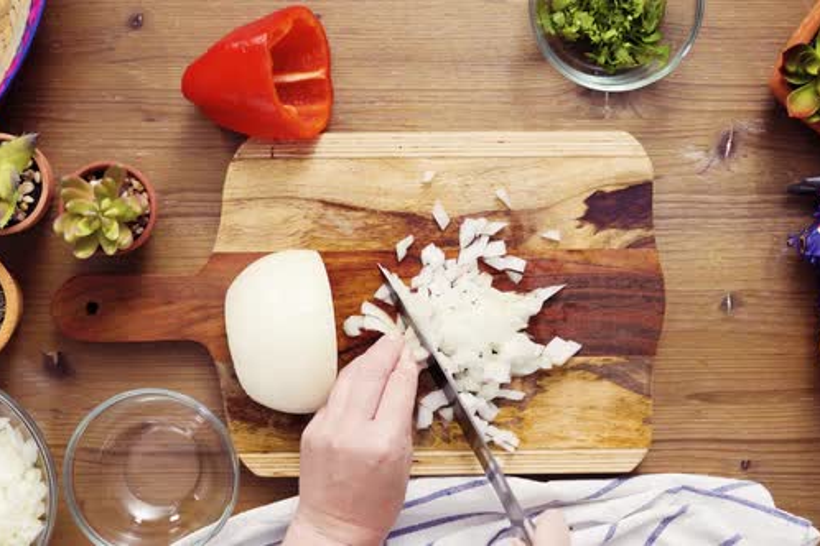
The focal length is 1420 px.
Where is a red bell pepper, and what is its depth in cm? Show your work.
Pixel: (267, 78)
Edge pixels: (186, 97), (328, 61)
Size in pixels = sqrt((328 - 186)**2 + (97 - 61)**2) = 146 px
Real size ~ 9.2 cm
Depth = focal length * real size / size in pixels = 1420 * 9.2 / 146 = 89.5 cm
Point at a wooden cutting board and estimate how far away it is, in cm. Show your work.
Pixel: (399, 206)
Edge pixels: (73, 280), (661, 290)
Size in pixels = sqrt((661 - 73)**2 + (290 - 280)**2) = 588 px
Real size ~ 38.1 cm
Depth = focal length * real size / size in pixels = 1420 * 38.1 / 588 = 92.0 cm
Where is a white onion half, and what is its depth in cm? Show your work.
Pixel: (284, 331)
Edge pixels: (279, 252), (290, 411)
Size in pixels = sqrt((290 - 279)**2 + (411 - 252)**2) = 159 px
Real size ~ 9.9 cm
Depth = focal length * real size / size in pixels = 1420 * 9.9 / 159 = 88.4 cm
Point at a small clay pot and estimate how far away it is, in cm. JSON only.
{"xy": [40, 201], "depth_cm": 89.2}
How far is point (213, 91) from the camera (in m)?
0.894
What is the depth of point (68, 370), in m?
0.938
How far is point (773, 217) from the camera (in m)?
0.945
